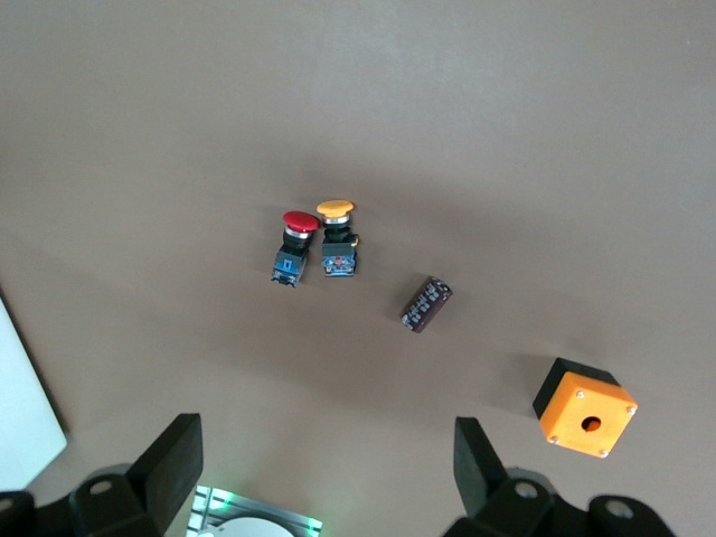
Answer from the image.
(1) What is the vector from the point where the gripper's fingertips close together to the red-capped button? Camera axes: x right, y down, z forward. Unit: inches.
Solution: -2.1, -4.4, 11.5
